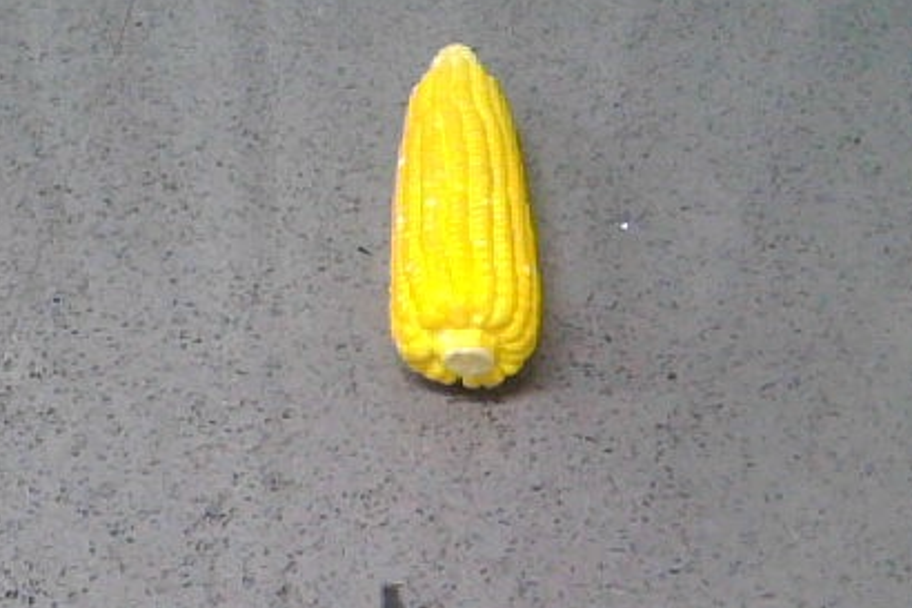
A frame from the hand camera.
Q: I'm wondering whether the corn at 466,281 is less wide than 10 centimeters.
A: Yes
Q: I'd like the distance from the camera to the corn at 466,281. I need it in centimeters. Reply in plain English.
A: In this image, the depth of the corn at 466,281 is roughly 35.6 centimeters.
